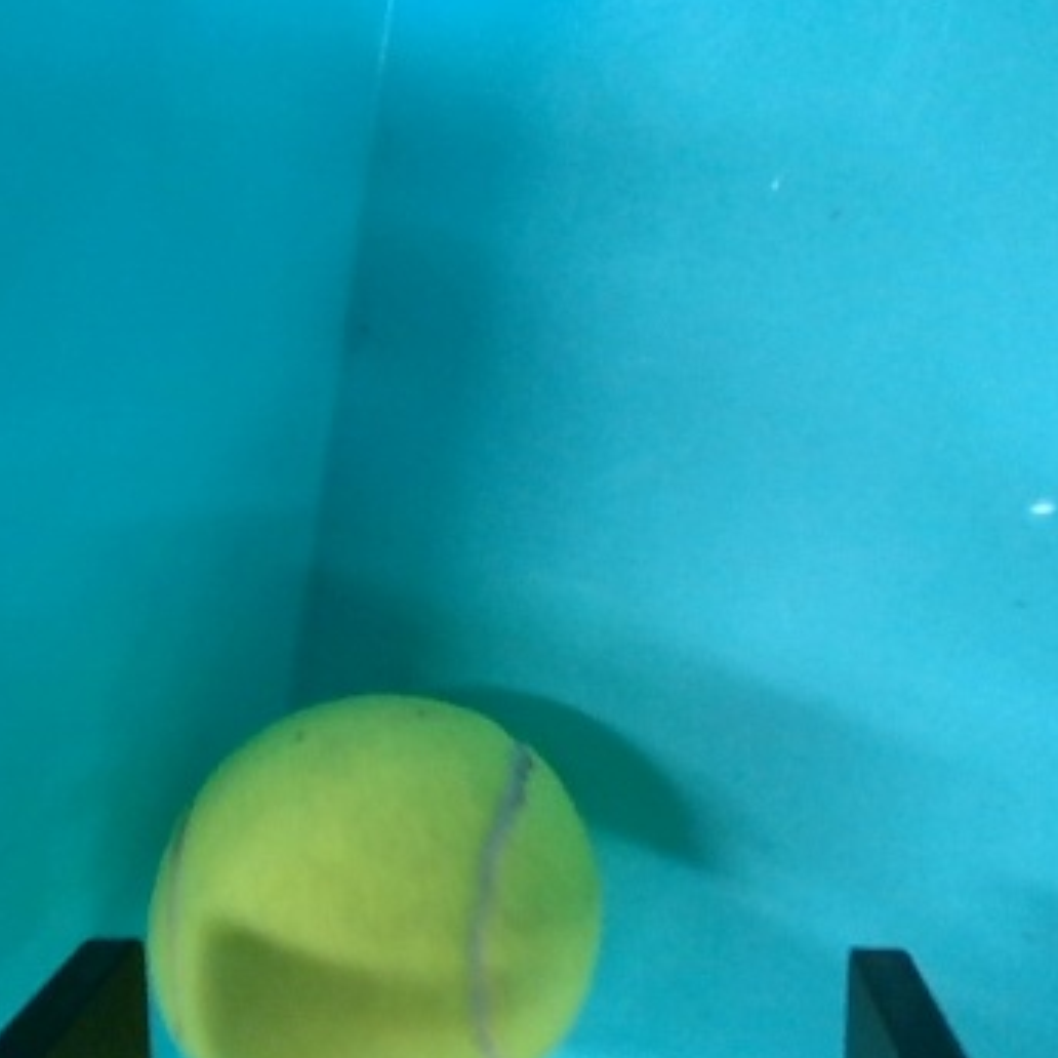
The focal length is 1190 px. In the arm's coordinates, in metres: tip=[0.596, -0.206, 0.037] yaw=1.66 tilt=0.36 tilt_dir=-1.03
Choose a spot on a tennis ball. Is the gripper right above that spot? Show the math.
Tennis ball: pixel (376, 890)
Where the gripper would land: (507, 973)
Offset right in the image ≈ -0.016 m
Offset up in the image ≈ 0.013 m
Image right, in the arm's axes = (cos(yaw), sin(yaw)) = (cos(1.66), sin(1.66)) = (-0.089, 0.996)
Image up, in the arm's axes = (-sin(yaw), cos(yaw)) = (-0.996, -0.089)
Move = offset right × image right + offset up × image up = -0.016 × (-0.089, 0.996) + 0.013 × (-0.996, -0.089) = (-0.012, -0.017) m
New position = tip + move = (0.596, -0.206) + (-0.012, -0.017) = (0.584, -0.223) m
Length of the move = √((-0.012)² + (-0.017)²) = 0.021 m
Lined up (within 0.02 m)? 0.021 ≥ 0.02, so no
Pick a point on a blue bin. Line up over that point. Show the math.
Blue bin: pixel (875, 318)
Where the gripper would land: (507, 973)
Offset right in the image ≈ 0.042 m
Offset up in the image ≈ 0.087 m
Image right, in the arm's axes = (cos(yaw), sin(yaw)) = (cos(1.66), sin(1.66)) = (-0.089, 0.996)
Image up, in the arm's axes = (-sin(yaw), cos(yaw)) = (-0.996, -0.089)
Move = offset right × image right + offset up × image up = 0.042 × (-0.089, 0.996) + 0.087 × (-0.996, -0.089) = (-0.090, 0.034) m
New position = tip + move = (0.596, -0.206) + (-0.090, 0.034) = (0.506, -0.172) m
Length of the move = √((-0.090)² + 0.034²) = 0.096 m
Already lined up (within 0.02 m)? 0.096 ≥ 0.02, so no
